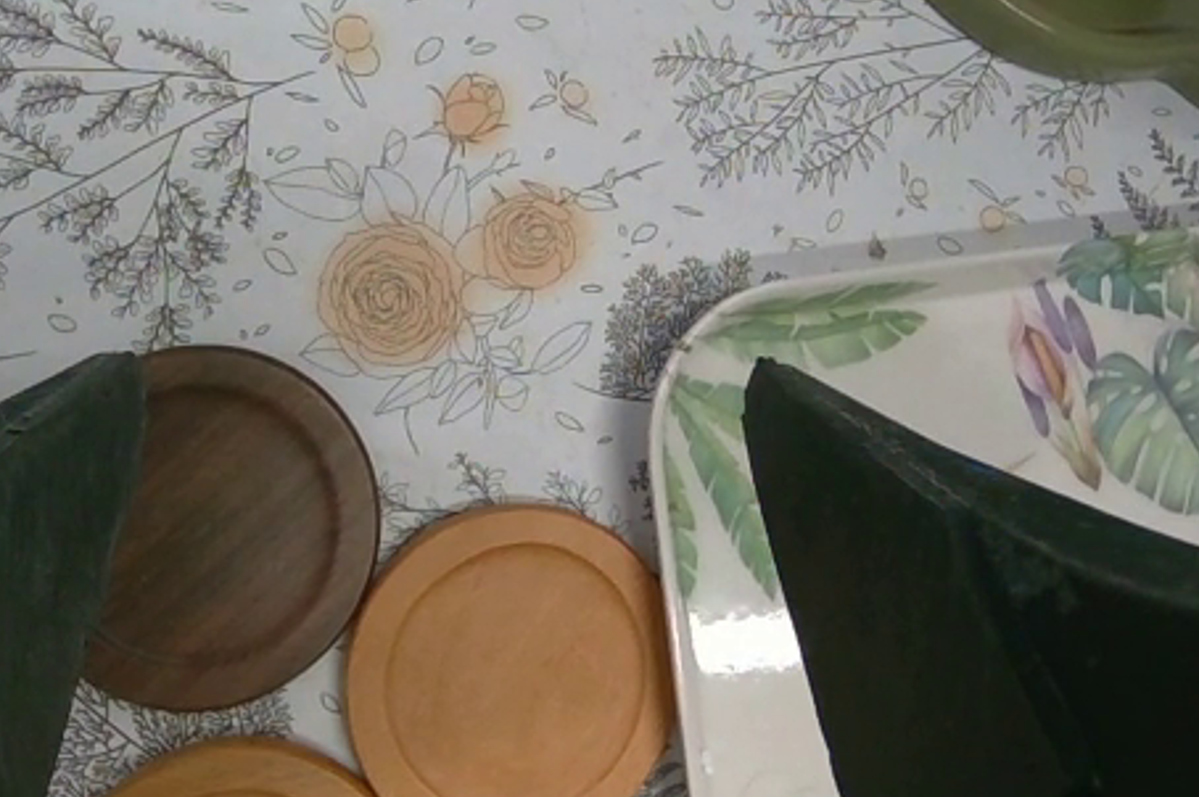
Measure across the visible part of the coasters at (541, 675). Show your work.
Actual size ~ 8.4 cm
Endpoints: (348, 702), (664, 659)
Size in pixels = sqrt((664 - 348)**2 + (702 - 659)**2) = 319 px
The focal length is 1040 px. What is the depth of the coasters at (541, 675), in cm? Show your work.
Depth = focal length * actual size / size in pixels = 1040 * 8.4 / 319 = 27.4 cm
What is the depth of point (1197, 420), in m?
0.314
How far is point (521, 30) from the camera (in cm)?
29.1
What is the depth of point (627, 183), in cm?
29.3
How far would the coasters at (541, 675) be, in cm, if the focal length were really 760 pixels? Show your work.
Depth = focal length * actual size / size in pixels = 760 * 8.4 / 319 = 20.0 cm
